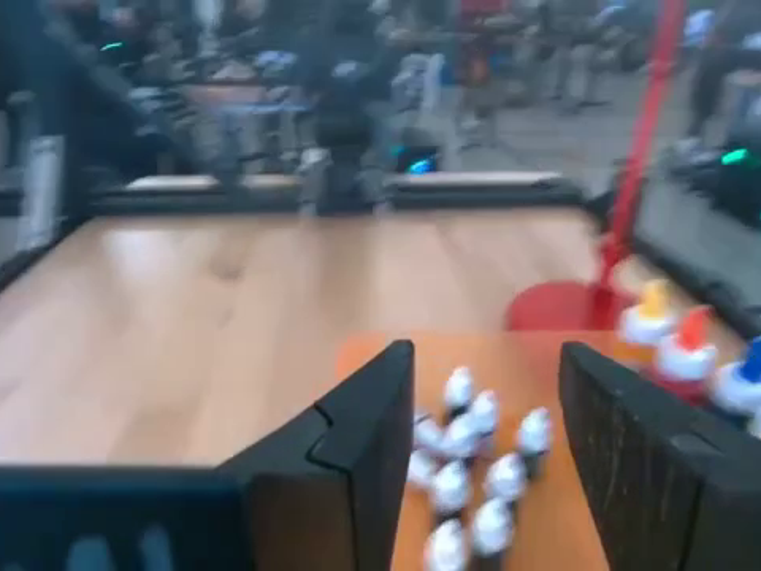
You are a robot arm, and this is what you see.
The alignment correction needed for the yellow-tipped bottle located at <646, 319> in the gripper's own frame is 12.4 cm to the right and 8.2 cm down.
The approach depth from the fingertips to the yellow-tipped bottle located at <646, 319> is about 20.8 cm.
